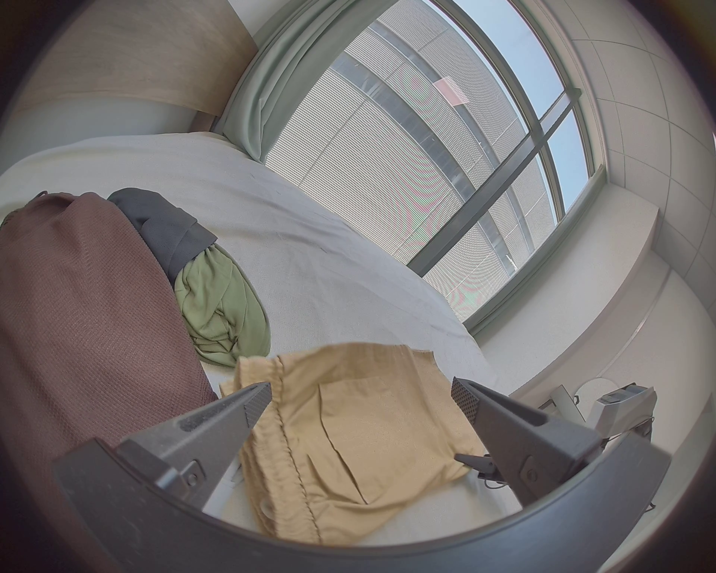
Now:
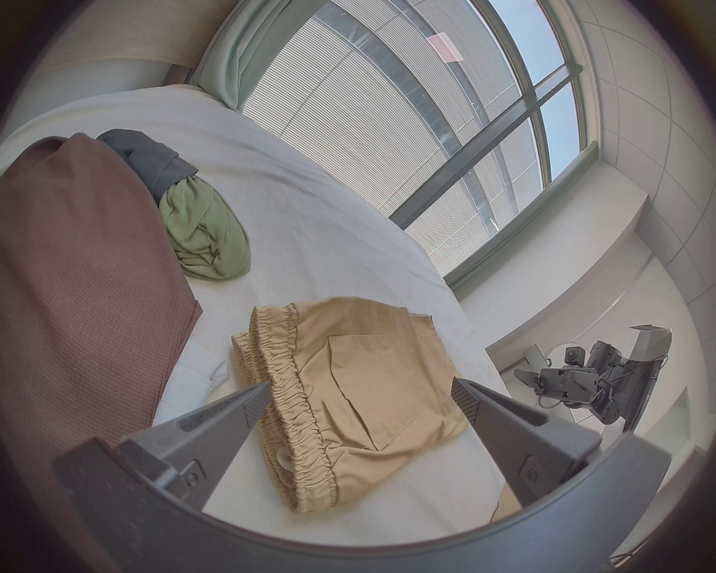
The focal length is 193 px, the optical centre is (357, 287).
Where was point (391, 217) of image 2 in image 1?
[408, 265]
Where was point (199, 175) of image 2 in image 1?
[218, 242]
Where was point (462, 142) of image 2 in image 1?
[475, 185]
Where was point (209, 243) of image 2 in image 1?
[227, 329]
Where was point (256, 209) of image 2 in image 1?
[276, 277]
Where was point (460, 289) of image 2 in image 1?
[481, 334]
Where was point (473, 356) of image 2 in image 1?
hidden
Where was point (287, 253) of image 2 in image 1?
[308, 328]
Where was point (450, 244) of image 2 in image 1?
[469, 288]
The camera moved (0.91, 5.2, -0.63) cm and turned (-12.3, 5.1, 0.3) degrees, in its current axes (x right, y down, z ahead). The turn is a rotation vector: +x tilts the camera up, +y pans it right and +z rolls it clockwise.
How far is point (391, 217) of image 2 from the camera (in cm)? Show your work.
In image 1: (408, 265)
Lens distortion: small
With the camera's turn undone = (408, 265) rotated by (12.3, -5.1, -0.3) degrees = (392, 222)
Parallax in y = 222 - 217 = 5 px, too small to triangulate
Estimated depth ≈ 151.4 cm
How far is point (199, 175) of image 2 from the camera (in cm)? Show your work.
In image 1: (218, 242)
Lens distortion: too large to triangulate
Estimated depth ≈ 22.8 cm
